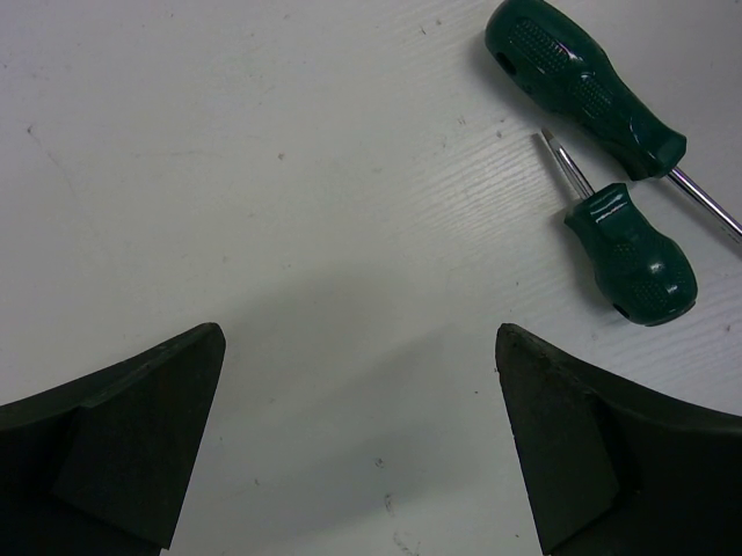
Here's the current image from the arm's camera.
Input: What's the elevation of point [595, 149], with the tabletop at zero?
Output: About 0.0 centimeters
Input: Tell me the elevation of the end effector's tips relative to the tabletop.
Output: About 6.2 centimeters
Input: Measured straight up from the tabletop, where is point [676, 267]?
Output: About 2.8 centimeters
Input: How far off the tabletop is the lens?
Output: About 21.0 centimeters
